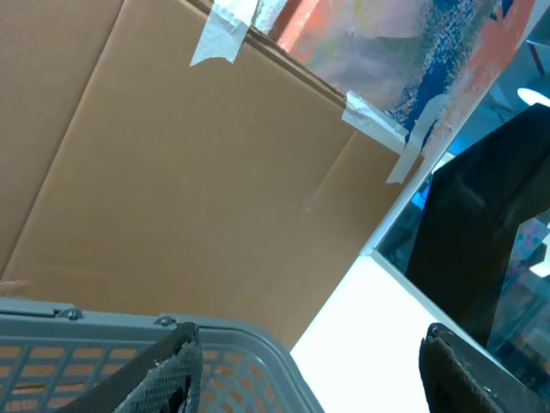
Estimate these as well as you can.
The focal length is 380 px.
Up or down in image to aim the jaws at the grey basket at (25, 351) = down
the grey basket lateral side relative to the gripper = left
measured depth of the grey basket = 0.35 meters
